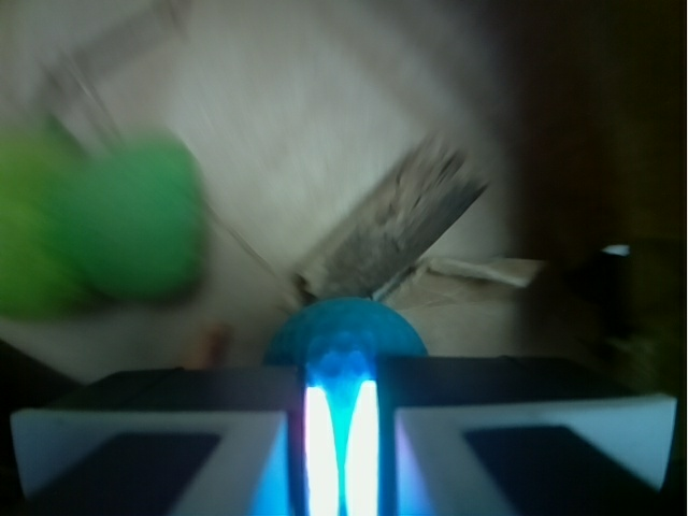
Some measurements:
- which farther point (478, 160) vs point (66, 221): point (478, 160)
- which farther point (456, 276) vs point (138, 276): point (456, 276)
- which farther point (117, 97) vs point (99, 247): point (117, 97)
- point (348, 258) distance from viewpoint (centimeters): 10.4
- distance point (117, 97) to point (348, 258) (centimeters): 7.9
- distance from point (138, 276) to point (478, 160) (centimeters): 10.1
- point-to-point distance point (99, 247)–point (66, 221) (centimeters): 0.8
